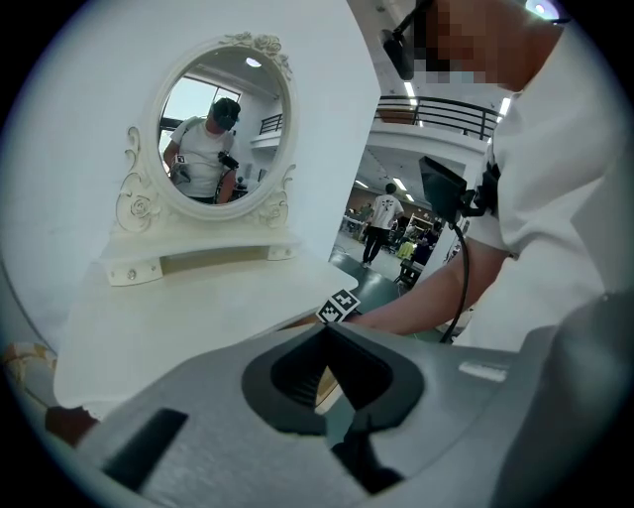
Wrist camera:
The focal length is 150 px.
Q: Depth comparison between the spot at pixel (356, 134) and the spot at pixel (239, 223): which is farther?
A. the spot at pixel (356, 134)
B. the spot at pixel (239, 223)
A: A
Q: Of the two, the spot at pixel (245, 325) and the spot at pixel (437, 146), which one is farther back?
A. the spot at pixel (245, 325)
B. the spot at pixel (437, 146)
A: B
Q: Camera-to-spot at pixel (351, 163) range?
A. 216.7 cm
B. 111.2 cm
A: B
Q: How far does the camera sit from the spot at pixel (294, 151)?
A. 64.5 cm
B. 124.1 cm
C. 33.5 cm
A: A
